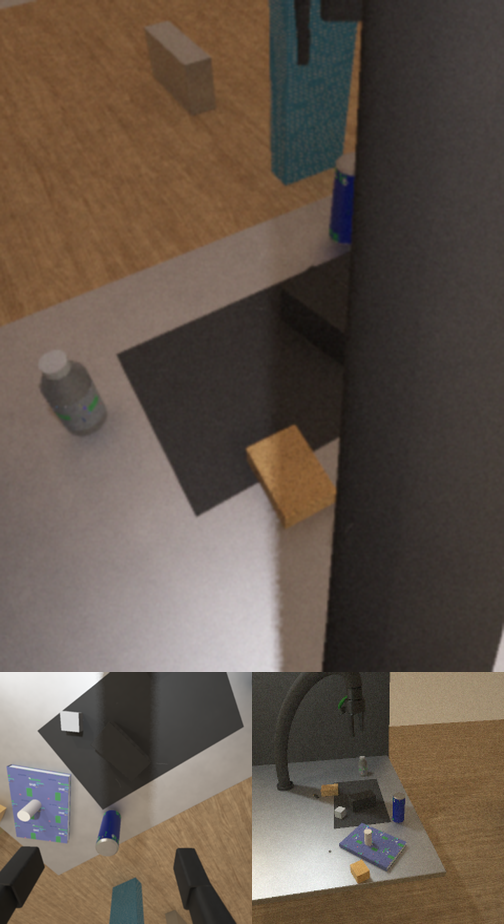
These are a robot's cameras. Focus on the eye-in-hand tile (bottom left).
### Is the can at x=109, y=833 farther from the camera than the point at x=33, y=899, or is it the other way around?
point at x=33, y=899

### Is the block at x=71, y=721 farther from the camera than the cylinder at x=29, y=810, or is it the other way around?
cylinder

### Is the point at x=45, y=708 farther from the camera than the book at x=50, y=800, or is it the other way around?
book at x=50, y=800

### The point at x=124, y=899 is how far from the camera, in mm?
1827

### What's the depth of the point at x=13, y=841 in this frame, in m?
1.779

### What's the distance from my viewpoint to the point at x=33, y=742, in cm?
41.8

